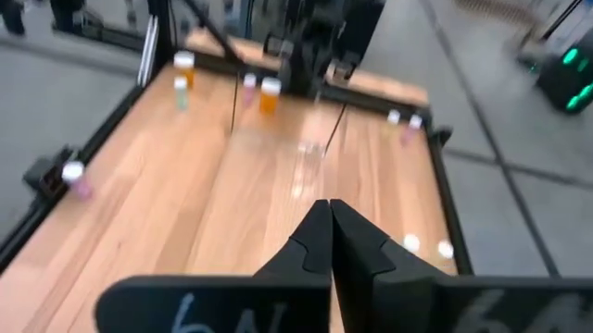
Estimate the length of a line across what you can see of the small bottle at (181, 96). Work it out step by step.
True span ≈ 7.2 cm
Opposite edges: (180, 77), (182, 109)
Span in the image = sqrt((182 - 180)^2 + (109 - 77)^2) = 32 px
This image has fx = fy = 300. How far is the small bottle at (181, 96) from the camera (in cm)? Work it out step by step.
Distance from the camera = focal length * true span / span in the image = 300 * 7.2 / 32 = 67.5 cm
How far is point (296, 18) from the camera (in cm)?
57.3
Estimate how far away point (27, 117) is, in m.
1.528
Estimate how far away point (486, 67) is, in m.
3.329
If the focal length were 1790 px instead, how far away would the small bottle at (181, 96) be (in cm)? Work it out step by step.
Distance from the camera = focal length * true span / span in the image = 1790 * 7.2 / 32 = 402.8 cm
